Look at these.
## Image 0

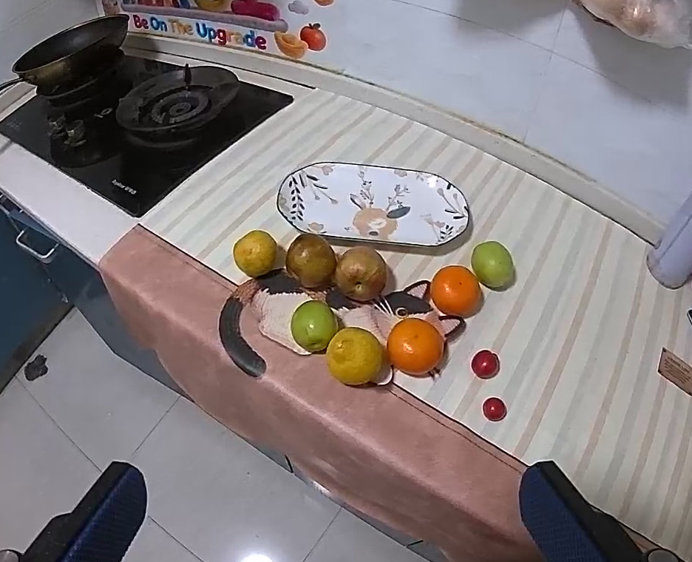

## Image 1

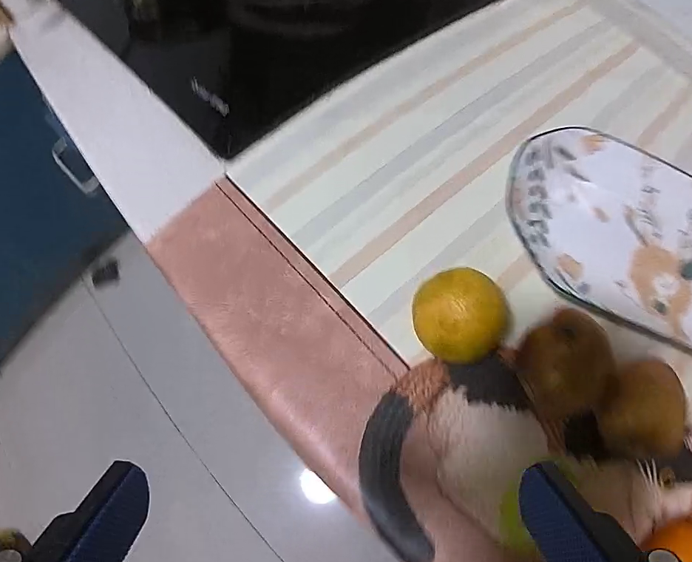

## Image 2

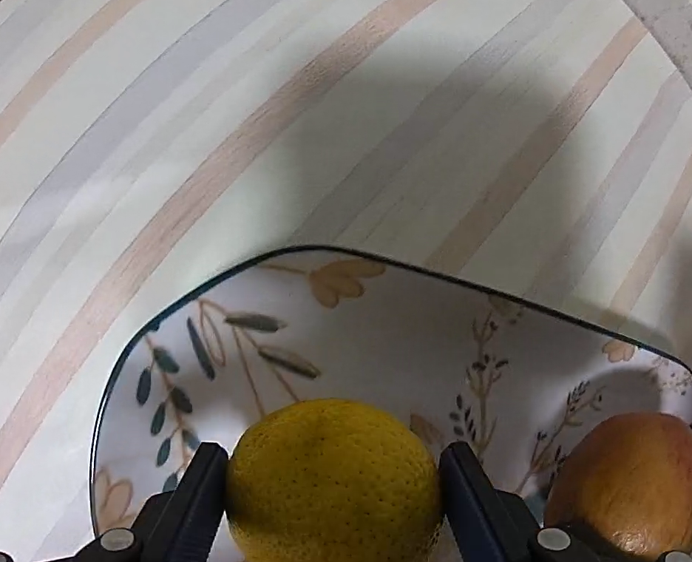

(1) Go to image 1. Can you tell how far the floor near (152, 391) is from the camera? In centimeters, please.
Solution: 111.6 centimeters
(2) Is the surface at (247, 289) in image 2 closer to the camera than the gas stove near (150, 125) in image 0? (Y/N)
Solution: Y
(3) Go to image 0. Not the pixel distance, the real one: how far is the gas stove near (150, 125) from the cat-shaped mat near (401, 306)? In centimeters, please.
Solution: 59.3 centimeters
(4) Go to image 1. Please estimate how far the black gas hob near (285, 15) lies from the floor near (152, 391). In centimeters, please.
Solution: 100.7 centimeters
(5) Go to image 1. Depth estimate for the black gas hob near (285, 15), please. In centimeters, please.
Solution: 43.8 centimeters
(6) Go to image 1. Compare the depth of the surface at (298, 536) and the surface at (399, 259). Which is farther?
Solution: the surface at (298, 536)
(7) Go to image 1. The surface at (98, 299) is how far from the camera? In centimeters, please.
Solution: 123.7 centimeters
